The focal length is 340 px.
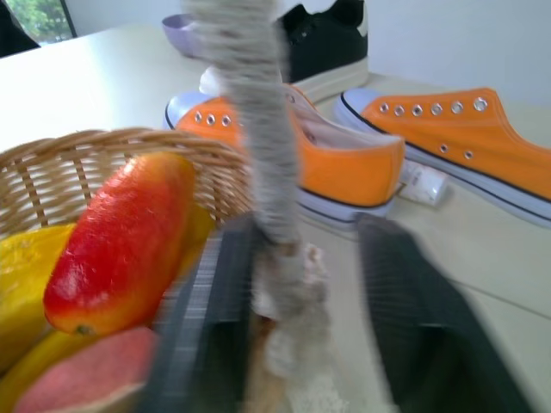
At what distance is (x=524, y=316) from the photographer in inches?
8.50

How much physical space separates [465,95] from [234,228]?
0.930 ft

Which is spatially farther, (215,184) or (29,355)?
(215,184)

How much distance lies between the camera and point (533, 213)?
0.280m

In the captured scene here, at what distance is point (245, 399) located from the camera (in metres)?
0.068

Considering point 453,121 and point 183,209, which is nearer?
point 183,209

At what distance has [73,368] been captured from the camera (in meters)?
0.135

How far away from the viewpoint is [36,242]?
17.6cm

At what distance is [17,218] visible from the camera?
0.666ft

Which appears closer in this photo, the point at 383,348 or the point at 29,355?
the point at 383,348

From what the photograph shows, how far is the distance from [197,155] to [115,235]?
8.2 cm

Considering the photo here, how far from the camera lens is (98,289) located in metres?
0.142

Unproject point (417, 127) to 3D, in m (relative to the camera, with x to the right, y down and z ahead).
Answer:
(0.131, -0.070, 0.302)

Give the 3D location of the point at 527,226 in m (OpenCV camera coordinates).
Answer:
(0.209, 0.017, 0.274)

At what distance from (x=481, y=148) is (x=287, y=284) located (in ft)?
0.847

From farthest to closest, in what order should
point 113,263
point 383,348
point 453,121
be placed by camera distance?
point 453,121
point 113,263
point 383,348

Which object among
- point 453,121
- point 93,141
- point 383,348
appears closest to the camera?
point 383,348

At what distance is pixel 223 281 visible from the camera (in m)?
0.064

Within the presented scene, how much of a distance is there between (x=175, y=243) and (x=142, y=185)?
0.114 ft

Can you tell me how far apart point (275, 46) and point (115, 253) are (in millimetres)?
120

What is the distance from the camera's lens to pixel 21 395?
0.136 meters

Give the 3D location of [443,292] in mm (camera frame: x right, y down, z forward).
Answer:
(33, 17, 65)

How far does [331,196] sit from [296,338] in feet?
0.549
